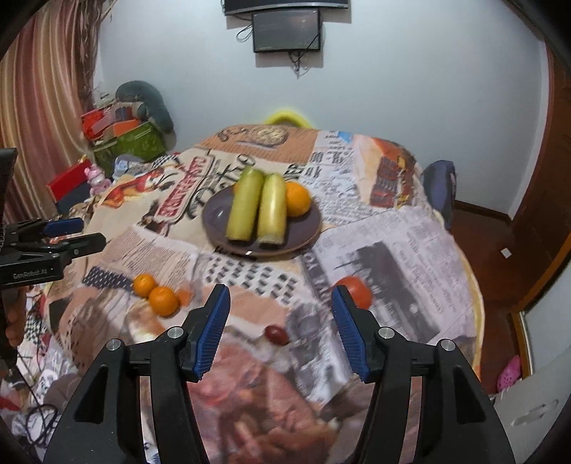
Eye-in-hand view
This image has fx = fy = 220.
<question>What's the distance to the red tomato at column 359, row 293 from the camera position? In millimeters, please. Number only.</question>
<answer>225</answer>
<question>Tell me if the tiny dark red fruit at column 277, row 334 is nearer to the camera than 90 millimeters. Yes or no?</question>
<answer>No.</answer>
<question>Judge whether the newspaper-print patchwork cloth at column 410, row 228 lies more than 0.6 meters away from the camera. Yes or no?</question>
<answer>No.</answer>
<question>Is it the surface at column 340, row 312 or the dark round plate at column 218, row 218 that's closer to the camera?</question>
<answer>surface at column 340, row 312</answer>
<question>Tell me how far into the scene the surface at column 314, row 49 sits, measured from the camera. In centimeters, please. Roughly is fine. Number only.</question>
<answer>89</answer>
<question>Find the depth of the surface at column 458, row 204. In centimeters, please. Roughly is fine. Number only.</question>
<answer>132</answer>
